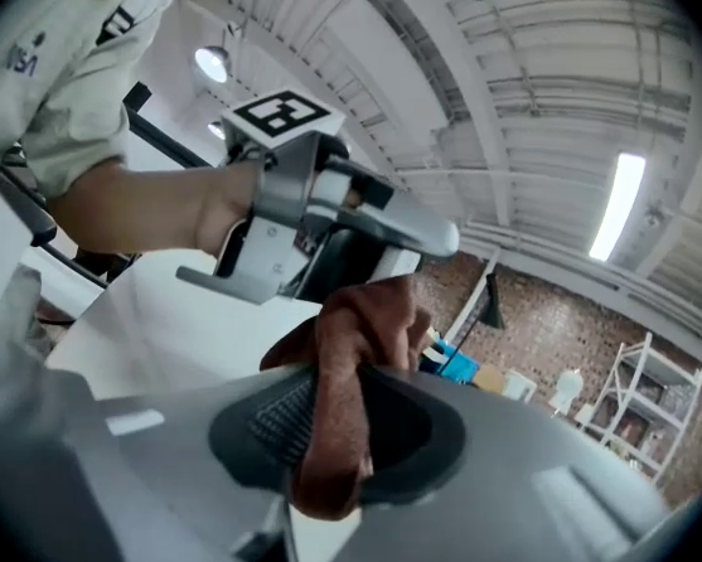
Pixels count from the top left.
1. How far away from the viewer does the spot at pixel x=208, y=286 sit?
9.3 cm
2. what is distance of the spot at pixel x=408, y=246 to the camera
12.1 cm
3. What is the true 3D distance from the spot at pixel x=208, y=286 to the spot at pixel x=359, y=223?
9.7 cm
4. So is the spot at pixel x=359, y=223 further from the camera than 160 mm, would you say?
No
